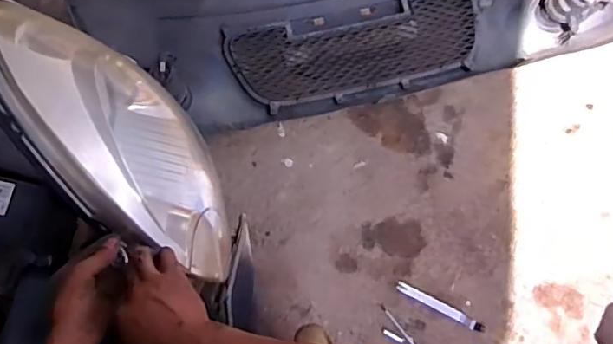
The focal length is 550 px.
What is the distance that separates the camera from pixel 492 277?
5.380 feet

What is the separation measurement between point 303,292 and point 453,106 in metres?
0.76

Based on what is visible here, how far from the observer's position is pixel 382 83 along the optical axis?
177.3 centimetres

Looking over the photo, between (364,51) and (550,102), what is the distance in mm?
609

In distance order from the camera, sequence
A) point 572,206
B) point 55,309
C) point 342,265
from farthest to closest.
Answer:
point 572,206, point 342,265, point 55,309

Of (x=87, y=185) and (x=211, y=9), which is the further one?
(x=211, y=9)

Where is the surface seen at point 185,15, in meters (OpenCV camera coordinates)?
(-0.373, -0.481, 1.638)

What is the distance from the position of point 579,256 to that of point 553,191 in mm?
193

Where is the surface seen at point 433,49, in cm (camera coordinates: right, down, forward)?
(40.7, -39.9, 184.0)

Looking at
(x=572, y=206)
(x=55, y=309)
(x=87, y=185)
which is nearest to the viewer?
(x=55, y=309)

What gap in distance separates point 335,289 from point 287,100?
0.57 metres

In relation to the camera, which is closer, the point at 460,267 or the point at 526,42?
the point at 460,267

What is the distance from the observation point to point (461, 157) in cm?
177.1

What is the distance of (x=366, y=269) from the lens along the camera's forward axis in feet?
5.24

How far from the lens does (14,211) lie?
653 millimetres

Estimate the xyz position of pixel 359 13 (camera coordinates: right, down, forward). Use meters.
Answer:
(0.172, -0.531, 1.853)

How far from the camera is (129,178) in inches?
26.49

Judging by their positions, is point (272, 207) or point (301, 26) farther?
point (301, 26)

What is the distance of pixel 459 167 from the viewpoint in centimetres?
175.9

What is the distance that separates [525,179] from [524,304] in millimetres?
372

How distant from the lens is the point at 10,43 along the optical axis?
64.0 centimetres

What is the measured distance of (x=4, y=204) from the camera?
2.137 ft

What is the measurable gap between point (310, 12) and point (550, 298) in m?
1.09
